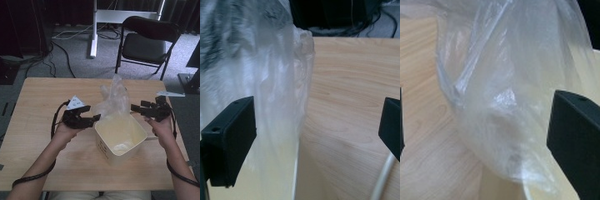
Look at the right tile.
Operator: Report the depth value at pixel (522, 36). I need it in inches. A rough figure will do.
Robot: 6 in.
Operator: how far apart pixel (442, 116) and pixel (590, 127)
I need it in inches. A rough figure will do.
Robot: 10 in.
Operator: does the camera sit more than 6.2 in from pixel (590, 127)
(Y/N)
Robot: N.
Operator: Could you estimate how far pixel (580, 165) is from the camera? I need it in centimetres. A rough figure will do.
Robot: 9 cm.
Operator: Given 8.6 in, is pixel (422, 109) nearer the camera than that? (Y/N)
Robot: N.
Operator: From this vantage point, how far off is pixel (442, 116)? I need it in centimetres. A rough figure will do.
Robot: 32 cm.
